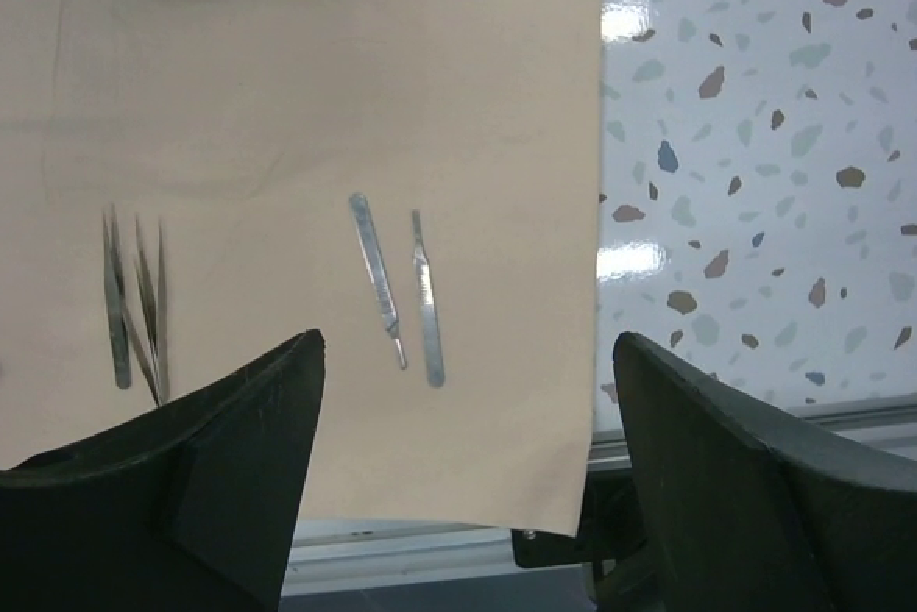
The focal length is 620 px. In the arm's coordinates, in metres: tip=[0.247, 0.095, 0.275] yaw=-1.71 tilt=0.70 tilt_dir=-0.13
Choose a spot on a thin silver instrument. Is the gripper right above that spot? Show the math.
Thin silver instrument: pixel (359, 202)
Going straight down, the gripper lands at: (478, 229)
Offset right in the image ≈ -0.077 m
Offset up in the image ≈ 0.018 m
Image right, in the arm's axes = (cos(yaw), sin(yaw)) = (cos(-1.71), sin(-1.71)) = (-0.139, -0.990)
Image up, in the arm's axes = (-sin(yaw), cos(yaw)) = (0.990, -0.139)
Move = offset right * image right + offset up * image up = -0.077 * (-0.139, -0.990) + 0.018 * (0.990, -0.139) = (0.029, 0.074) m
Goal = tip + move = (0.247, 0.095) + (0.029, 0.074) = (0.276, 0.169) m
Distance to move = sqrt(0.029^2 + 0.074^2) = 0.079 m
Lined up (within 0.02 m)? 0.079 >= 0.02, so no
